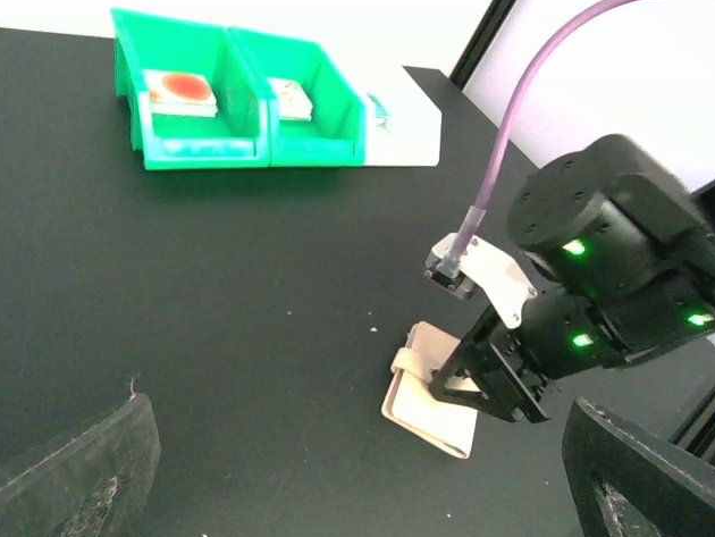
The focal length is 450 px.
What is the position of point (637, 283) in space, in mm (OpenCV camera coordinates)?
(137, 7, 217)

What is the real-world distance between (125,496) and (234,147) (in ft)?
1.309

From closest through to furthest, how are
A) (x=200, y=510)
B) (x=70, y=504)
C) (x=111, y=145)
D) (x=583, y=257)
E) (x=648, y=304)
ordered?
(x=70, y=504) → (x=583, y=257) → (x=648, y=304) → (x=200, y=510) → (x=111, y=145)

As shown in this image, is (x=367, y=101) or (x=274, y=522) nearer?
(x=274, y=522)

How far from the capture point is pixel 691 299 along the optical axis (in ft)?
0.711

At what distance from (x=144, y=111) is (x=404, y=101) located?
1.158 ft

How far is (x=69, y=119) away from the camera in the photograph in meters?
0.435

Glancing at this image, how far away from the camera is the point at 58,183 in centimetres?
38.2

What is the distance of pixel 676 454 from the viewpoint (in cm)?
6.8

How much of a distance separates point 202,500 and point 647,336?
0.908 ft

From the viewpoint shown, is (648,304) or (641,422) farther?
(641,422)

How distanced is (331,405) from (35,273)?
0.241 meters

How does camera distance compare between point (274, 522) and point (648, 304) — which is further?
point (274, 522)

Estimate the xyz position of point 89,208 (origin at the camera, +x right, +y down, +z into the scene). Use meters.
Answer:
(-0.229, -0.051, 0.377)

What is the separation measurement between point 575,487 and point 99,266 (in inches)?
14.14

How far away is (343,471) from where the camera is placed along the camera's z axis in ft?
1.043

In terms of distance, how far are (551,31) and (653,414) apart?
0.648 metres

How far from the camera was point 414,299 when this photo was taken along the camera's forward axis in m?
0.454

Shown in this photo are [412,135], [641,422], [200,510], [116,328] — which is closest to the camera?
[200,510]

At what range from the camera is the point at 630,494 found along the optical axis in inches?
2.89

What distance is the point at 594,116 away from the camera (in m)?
0.752

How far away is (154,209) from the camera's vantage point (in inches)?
15.86

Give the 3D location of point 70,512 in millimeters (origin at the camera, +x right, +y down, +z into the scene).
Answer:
(-45, 38, 69)
